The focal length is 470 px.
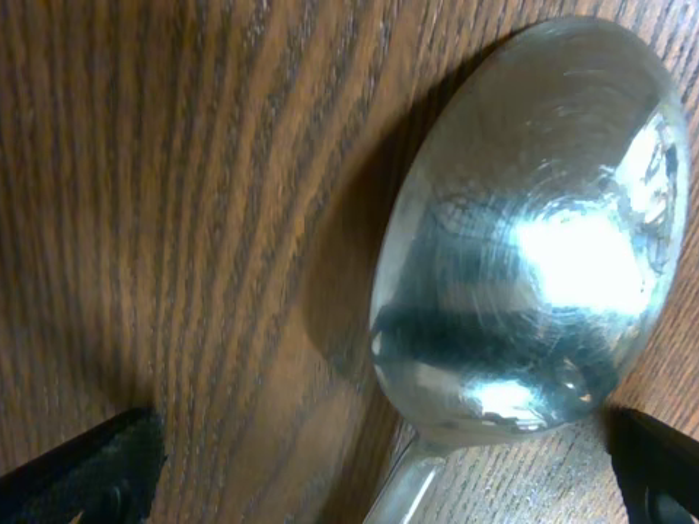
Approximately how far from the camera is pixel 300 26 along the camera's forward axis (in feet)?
0.217

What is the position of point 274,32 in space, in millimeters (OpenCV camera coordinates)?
(-10, -32, 67)

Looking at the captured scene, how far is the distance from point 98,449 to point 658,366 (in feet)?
0.325

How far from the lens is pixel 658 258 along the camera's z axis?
2.52 inches

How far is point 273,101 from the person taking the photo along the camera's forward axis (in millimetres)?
71

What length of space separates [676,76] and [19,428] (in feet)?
0.455

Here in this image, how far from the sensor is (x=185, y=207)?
7.9 centimetres

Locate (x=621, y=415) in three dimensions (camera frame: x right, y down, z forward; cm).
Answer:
(5.4, 3.1, 8.9)

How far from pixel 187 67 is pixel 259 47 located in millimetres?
11

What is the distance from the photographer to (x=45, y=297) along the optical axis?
0.296ft

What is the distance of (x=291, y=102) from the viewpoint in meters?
0.071

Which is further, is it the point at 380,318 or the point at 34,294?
the point at 34,294

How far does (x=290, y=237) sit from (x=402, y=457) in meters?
0.054

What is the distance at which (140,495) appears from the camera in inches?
3.58

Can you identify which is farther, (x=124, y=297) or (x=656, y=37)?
(x=124, y=297)

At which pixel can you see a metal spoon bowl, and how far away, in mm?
(535,232), 62 mm

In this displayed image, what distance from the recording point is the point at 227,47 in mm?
69
